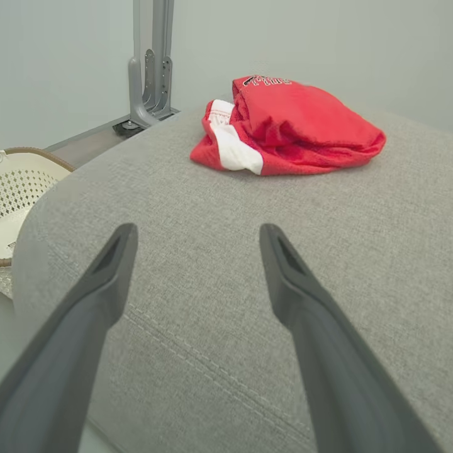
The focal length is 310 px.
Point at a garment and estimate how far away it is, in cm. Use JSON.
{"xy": [287, 131], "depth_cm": 27.2}
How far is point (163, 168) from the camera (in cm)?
28.6
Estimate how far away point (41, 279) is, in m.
0.242
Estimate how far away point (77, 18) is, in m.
0.696
